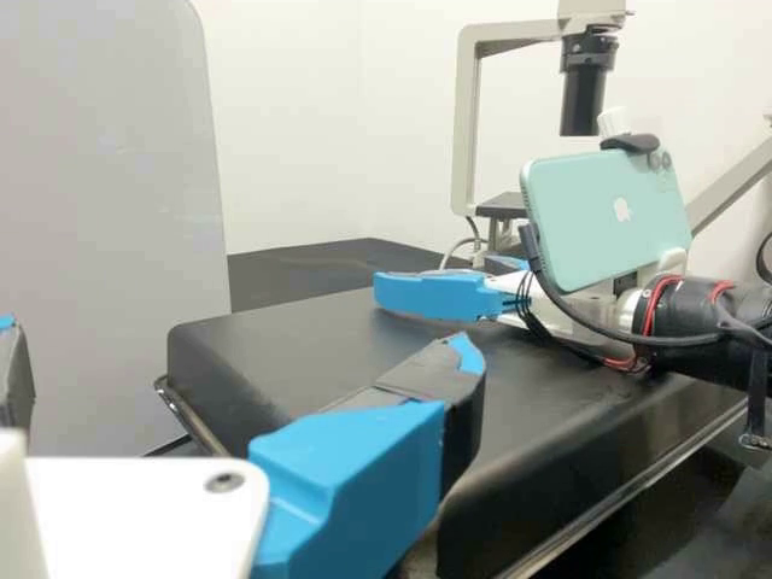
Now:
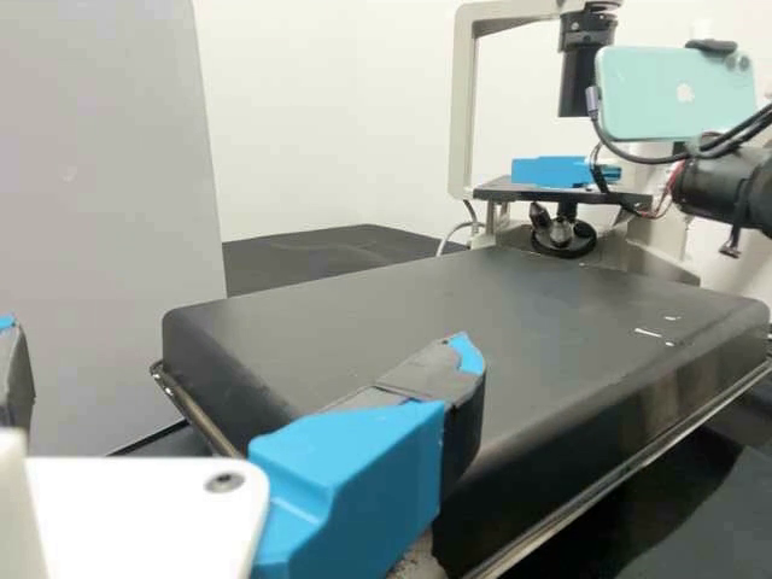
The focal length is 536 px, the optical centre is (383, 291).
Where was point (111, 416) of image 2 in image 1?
[115, 430]
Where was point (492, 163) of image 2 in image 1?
[495, 179]
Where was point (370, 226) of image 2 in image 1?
[373, 239]
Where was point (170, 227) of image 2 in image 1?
[177, 243]
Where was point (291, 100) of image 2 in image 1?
[296, 116]
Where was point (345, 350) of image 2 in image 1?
[349, 367]
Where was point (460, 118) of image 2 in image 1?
[463, 136]
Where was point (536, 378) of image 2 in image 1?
[538, 396]
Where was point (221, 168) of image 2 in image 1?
[226, 182]
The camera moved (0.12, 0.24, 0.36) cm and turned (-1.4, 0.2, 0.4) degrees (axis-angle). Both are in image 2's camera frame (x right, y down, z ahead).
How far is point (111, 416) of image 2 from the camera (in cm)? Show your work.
Match in image 1: (115, 430)
Lens distortion: small
Without the rotation = (115, 430) rotated by (1.4, -0.2, -0.4) degrees = (115, 418)
Parallax in x = 115 - 111 = 4 px, too small to triangulate
Depth by eye: about 44.1 cm
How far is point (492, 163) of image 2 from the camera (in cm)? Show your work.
Match in image 1: (495, 179)
Lens distortion: small
Without the rotation = (495, 179) rotated by (1.4, -0.2, -0.4) degrees = (493, 165)
Parallax in y = 165 - 163 = 2 px, too small to triangulate
Depth by eye: about 116.7 cm
